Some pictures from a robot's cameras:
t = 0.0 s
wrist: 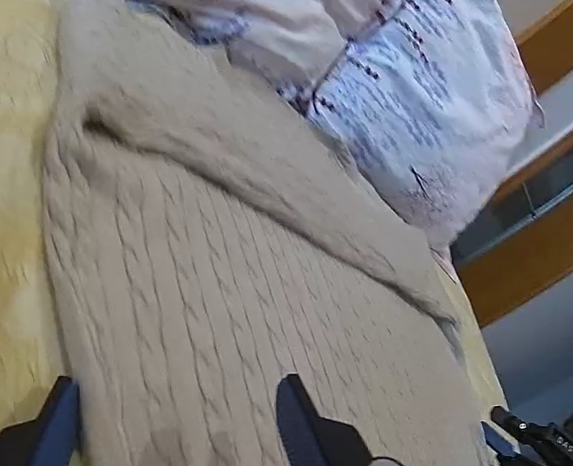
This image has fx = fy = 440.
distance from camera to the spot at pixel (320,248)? Close to 31.2 cm.
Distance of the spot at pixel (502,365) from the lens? Approximately 240.2 cm.
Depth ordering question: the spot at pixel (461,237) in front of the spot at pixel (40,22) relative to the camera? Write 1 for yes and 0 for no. 0
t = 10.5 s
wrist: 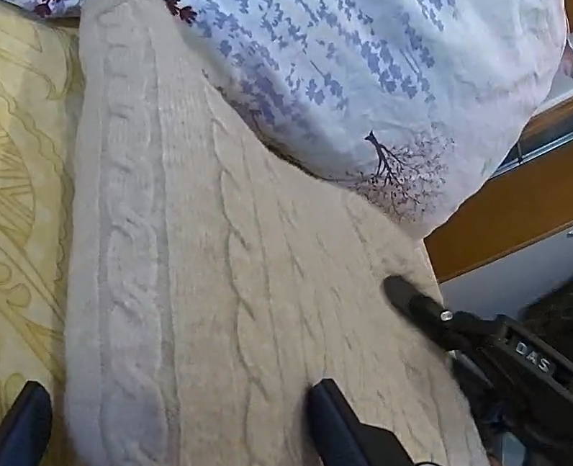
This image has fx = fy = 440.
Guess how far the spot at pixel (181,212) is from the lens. Maybe 11.5 cm.
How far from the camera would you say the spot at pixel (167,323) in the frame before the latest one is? It's roughly 14.7 cm from the lens.
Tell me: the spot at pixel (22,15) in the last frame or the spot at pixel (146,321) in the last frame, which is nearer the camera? The spot at pixel (146,321) in the last frame is nearer the lens.
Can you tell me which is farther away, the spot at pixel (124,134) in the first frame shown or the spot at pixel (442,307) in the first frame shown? The spot at pixel (442,307) in the first frame shown is deeper.
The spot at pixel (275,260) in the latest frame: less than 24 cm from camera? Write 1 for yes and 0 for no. 1
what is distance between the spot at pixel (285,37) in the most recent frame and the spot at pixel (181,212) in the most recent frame I get 14.3 cm.
